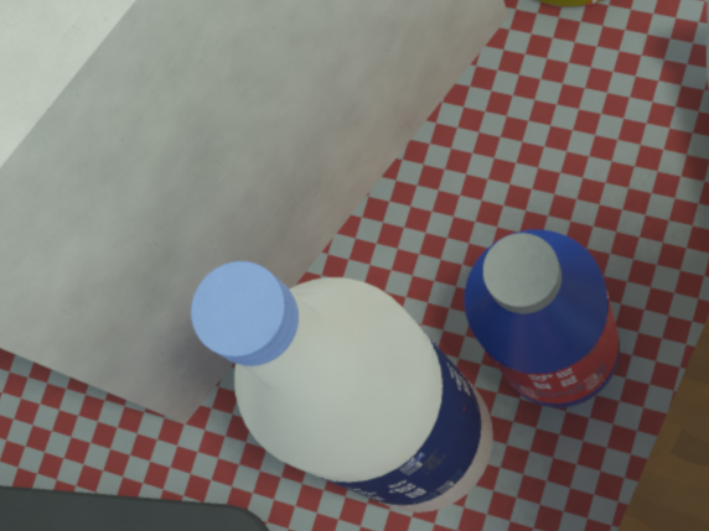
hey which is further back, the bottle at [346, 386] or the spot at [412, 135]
the spot at [412, 135]
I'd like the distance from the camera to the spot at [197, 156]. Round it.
roughly 23 inches
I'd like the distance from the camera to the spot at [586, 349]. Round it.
roughly 24 inches
